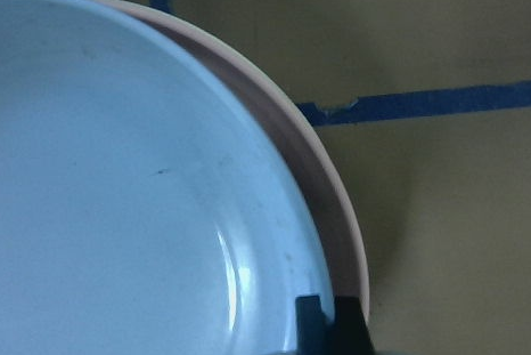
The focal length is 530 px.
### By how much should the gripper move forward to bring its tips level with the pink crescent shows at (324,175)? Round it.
About 4cm

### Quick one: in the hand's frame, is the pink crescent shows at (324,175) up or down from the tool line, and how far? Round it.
4cm up

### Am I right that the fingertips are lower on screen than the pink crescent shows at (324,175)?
Yes

